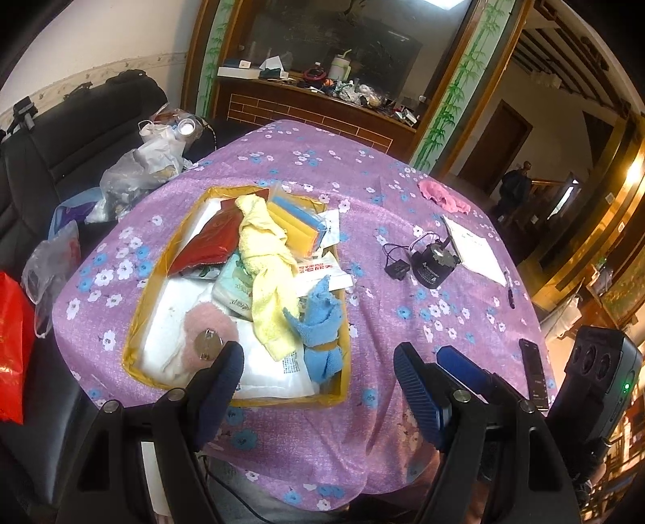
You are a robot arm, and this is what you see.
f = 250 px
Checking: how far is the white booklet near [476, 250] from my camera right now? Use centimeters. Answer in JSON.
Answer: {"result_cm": 54.8}
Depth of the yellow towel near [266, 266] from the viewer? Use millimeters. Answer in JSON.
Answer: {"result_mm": 213}
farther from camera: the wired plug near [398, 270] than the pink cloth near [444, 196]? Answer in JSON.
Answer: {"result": false}
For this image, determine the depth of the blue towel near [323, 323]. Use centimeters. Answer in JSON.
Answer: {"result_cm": 17.7}
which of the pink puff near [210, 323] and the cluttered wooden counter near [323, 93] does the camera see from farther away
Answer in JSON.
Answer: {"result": "cluttered wooden counter"}
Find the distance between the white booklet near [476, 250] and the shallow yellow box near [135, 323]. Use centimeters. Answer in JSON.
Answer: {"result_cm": 69.2}
